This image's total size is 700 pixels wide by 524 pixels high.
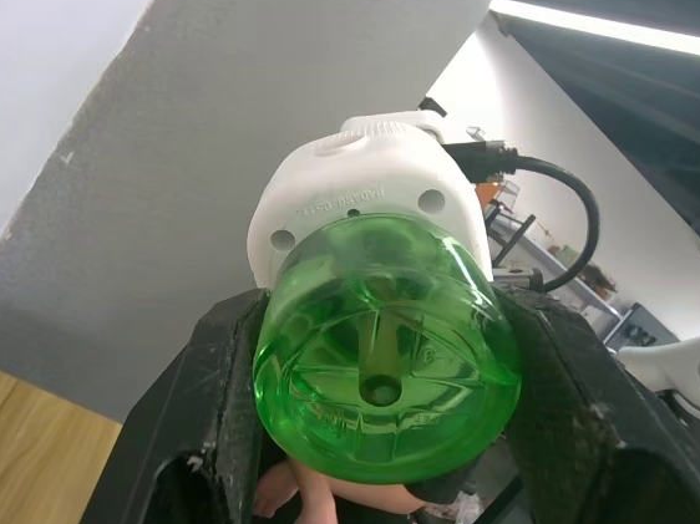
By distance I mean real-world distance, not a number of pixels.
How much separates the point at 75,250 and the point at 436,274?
67.8 centimetres

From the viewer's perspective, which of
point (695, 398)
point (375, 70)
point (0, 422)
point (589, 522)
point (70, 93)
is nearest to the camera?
point (589, 522)

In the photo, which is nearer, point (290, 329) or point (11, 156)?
point (290, 329)

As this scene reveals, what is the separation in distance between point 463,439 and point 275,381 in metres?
0.034

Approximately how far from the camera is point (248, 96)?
0.630 m

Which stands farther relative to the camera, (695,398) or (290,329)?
(695,398)

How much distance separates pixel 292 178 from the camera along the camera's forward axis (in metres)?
0.110

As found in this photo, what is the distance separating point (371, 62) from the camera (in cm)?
67.6

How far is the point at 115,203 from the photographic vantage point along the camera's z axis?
24.99 inches

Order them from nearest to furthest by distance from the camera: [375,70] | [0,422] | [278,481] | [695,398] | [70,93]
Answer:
1. [695,398]
2. [0,422]
3. [70,93]
4. [375,70]
5. [278,481]

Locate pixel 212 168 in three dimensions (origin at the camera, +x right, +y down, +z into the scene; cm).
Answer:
(-18.6, -12.6, 65.3)

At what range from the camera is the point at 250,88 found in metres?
0.627

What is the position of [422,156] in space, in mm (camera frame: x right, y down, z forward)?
(16, -23, 106)

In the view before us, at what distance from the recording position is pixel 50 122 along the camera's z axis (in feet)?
1.692

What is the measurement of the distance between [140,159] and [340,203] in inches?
23.36

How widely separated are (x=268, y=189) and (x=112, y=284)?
0.651 meters

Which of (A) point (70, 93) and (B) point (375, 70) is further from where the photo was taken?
(B) point (375, 70)

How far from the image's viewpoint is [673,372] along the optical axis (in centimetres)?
31.8

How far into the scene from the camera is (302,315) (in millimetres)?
77

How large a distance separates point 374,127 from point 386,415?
0.069 m

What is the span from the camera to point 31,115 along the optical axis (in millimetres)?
453

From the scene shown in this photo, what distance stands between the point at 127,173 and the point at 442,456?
63.7 centimetres

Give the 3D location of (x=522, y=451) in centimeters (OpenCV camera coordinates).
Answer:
(2.8, 3.1, 8.1)
